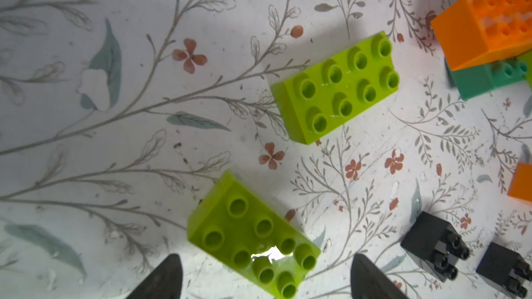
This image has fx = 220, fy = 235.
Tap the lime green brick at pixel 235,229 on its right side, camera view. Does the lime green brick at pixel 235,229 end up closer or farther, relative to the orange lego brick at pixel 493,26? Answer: Farther.
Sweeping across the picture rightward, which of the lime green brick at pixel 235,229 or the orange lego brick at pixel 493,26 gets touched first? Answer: The lime green brick.
